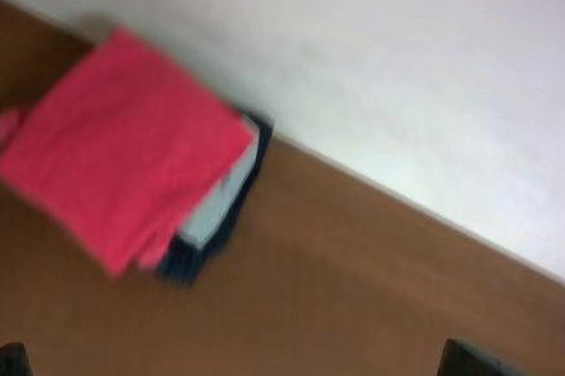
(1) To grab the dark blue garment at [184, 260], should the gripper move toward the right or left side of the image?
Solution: Left.
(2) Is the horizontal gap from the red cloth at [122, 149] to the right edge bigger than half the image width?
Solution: Yes.
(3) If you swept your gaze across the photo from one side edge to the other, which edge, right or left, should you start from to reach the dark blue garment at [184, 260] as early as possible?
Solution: Left.
